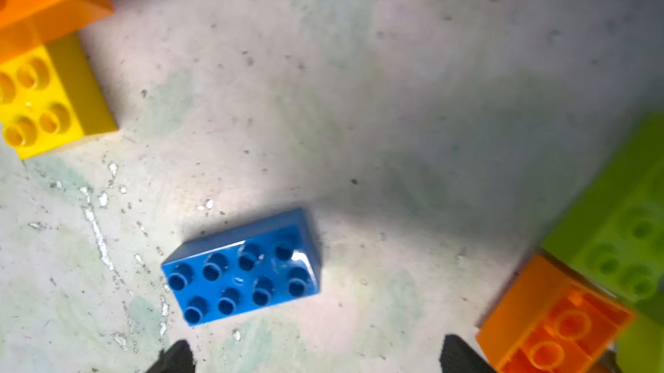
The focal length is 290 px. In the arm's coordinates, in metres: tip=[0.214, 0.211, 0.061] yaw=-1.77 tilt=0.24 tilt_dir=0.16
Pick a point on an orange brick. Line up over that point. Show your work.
Orange brick: at (553, 324)
Spot straight below the gripper: (317, 292)
Offset right in the image ≈ 0.094 m
Offset up in the image ≈ -0.007 m
Image right, in the arm's axes = (cos(yaw), sin(yaw)) = (cos(-1.77), sin(-1.77)) = (-0.198, -0.980)
Image up, in the arm's axes = (-sin(yaw), cos(yaw)) = (0.980, -0.198)
Move = offset right * image right + offset up * image up = 0.094 * (-0.198, -0.980) + (-0.007) * (0.980, -0.198) = (-0.025, -0.091) m
Goal = tip + move = (0.214, 0.211) + (-0.025, -0.091) = (0.189, 0.120) m
Length of the move = sqrt((-0.025)^2 + (-0.091)^2) = 0.094 m
Lined up already (within 0.02 m)? 0.094 >= 0.02, so no
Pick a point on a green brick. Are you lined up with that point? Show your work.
Green brick: at (632, 226)
Spot straight below the gripper: (317, 292)
Offset right in the image ≈ 0.115 m
Offset up in the image ≈ 0.032 m
Image right, in the arm's axes = (cos(yaw), sin(yaw)) = (cos(-1.77), sin(-1.77)) = (-0.198, -0.980)
Image up, in the arm's axes = (-sin(yaw), cos(yaw)) = (0.980, -0.198)
Move = offset right * image right + offset up * image up = 0.115 * (-0.198, -0.980) + 0.032 * (0.980, -0.198) = (0.009, -0.119) m
Goal = tip + move = (0.214, 0.211) + (0.009, -0.119) = (0.223, 0.092) m
Length of the move = sqrt(0.009^2 + (-0.119)^2) = 0.119 m
Lined up (within 0.02 m)? 0.119 >= 0.02, so no
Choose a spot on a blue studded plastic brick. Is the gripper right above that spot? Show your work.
Blue studded plastic brick: at (234, 272)
Spot straight below the gripper: (317, 292)
Offset right in the image ≈ -0.035 m
Offset up in the image ≈ 0.006 m
Image right, in the arm's axes = (cos(yaw), sin(yaw)) = (cos(-1.77), sin(-1.77)) = (-0.198, -0.980)
Image up, in the arm's axes = (-sin(yaw), cos(yaw)) = (0.980, -0.198)
Move = offset right * image right + offset up * image up = -0.035 * (-0.198, -0.980) + 0.006 * (0.980, -0.198) = (0.013, 0.033) m
Goal = tip + move = (0.214, 0.211) + (0.013, 0.033) = (0.227, 0.244) m
Length of the move = sqrt(0.013^2 + 0.033^2) = 0.035 m
Lined up (within 0.02 m)? 0.035 >= 0.02, so no
